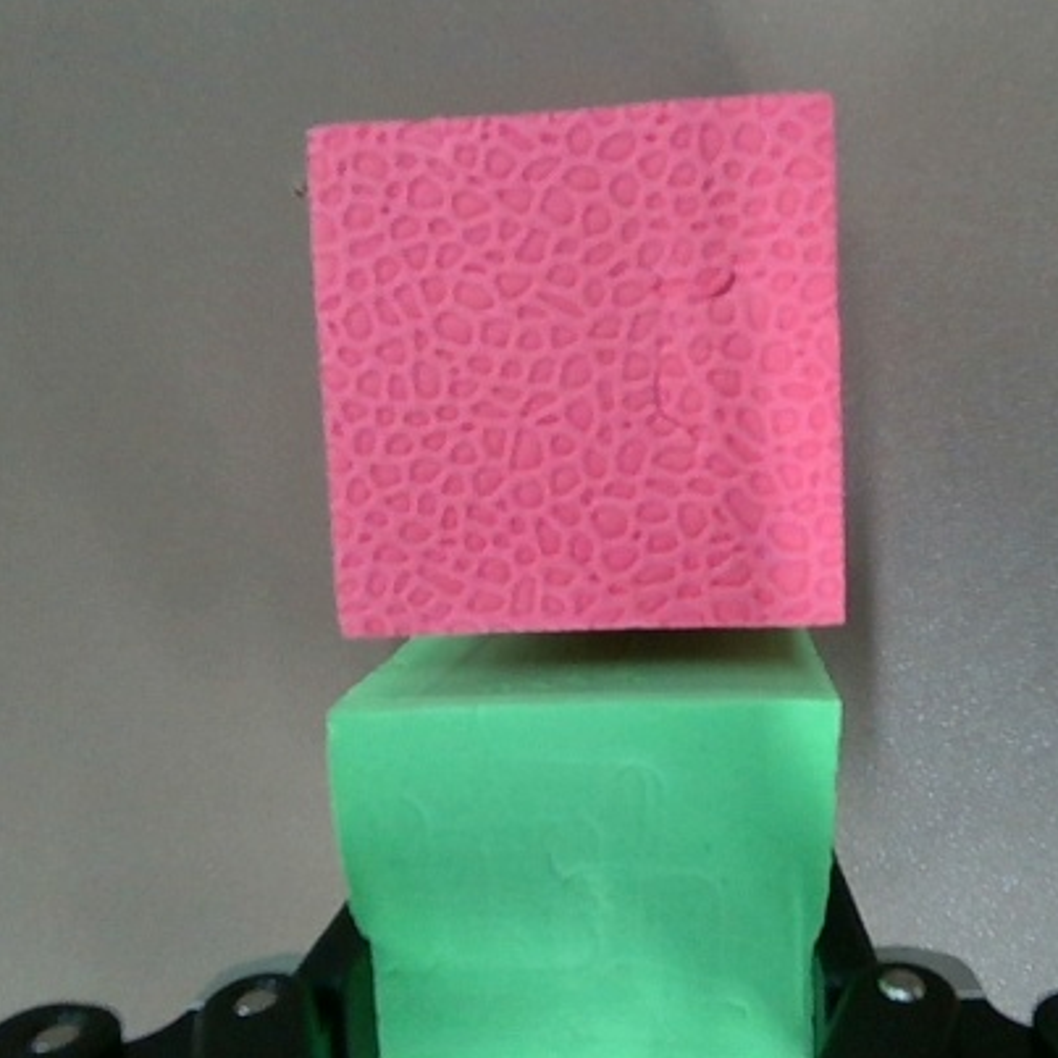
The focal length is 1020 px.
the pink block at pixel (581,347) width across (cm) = 5.6
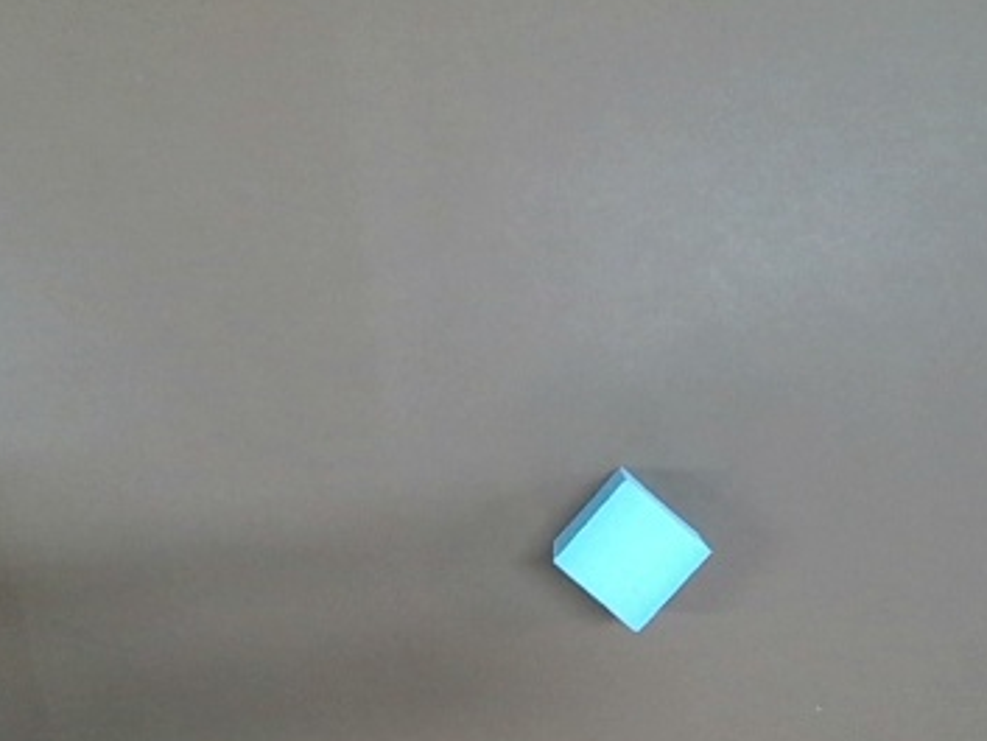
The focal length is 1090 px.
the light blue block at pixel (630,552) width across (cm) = 6.6
